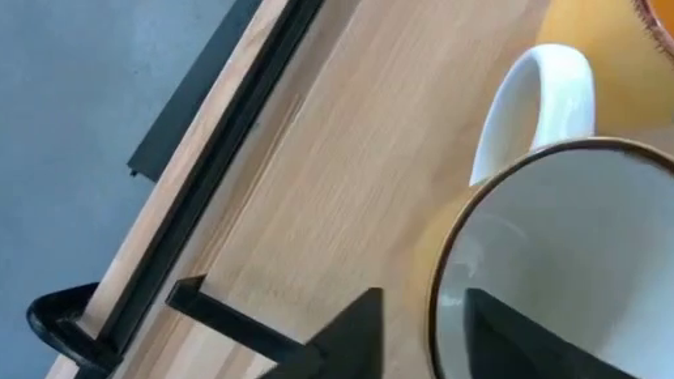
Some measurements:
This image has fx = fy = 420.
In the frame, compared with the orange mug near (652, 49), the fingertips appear lower.
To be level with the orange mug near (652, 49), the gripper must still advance 4.5 centimetres.
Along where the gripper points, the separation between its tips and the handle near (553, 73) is 3.4 centimetres.
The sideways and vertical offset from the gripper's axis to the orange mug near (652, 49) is 7.0 centimetres to the right and 6.5 centimetres up.
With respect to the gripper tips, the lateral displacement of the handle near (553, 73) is 3.6 centimetres to the right.
